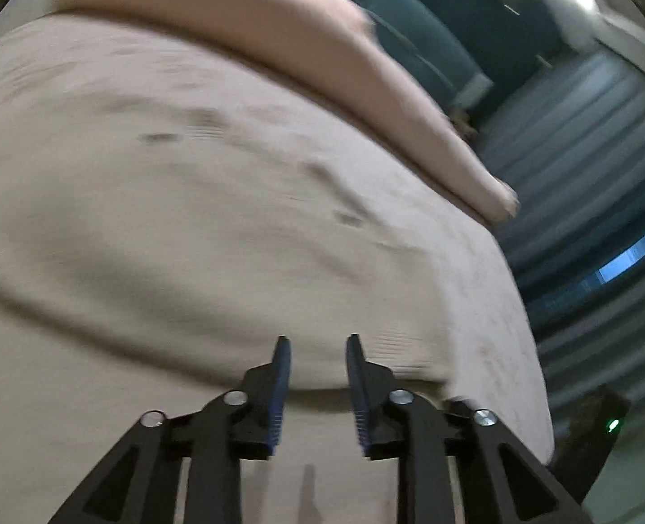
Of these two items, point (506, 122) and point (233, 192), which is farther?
point (506, 122)

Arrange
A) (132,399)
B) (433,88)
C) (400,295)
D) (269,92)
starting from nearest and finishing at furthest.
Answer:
(132,399) → (400,295) → (269,92) → (433,88)

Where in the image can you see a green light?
[613, 425]

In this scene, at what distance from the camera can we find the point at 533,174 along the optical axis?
126.2 centimetres

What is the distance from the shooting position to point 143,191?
174 millimetres

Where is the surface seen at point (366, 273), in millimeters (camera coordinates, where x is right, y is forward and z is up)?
(45, 283, -12)

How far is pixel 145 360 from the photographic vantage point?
0.414ft

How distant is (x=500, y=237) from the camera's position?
1417mm

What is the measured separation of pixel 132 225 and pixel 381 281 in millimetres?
240

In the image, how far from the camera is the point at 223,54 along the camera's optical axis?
0.410 meters

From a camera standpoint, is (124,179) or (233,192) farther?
(233,192)

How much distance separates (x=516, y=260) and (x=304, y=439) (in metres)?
1.586

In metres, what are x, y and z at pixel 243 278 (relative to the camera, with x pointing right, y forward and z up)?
(-0.058, 0.196, -0.012)

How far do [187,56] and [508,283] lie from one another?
1.128 m

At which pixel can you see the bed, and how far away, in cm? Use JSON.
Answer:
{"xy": [498, 334], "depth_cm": 51.9}

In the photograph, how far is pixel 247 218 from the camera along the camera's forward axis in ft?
0.748

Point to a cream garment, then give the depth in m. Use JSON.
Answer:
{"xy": [210, 262], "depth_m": 0.184}

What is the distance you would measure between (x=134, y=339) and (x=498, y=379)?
0.558 meters

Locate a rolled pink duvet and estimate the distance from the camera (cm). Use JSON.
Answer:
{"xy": [363, 86], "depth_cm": 52.7}

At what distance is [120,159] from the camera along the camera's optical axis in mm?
173

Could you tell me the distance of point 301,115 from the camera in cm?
43.8
